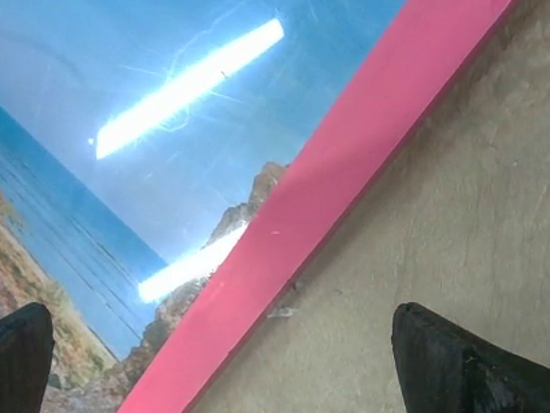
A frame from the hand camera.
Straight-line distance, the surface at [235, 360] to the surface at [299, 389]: 0.026 m.
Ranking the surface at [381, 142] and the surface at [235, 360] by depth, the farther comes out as the surface at [235, 360].
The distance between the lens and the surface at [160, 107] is 0.198 m.
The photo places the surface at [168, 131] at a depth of 0.199 m.
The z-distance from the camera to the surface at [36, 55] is 0.216 m.
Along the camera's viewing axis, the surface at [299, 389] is 0.205 m out.
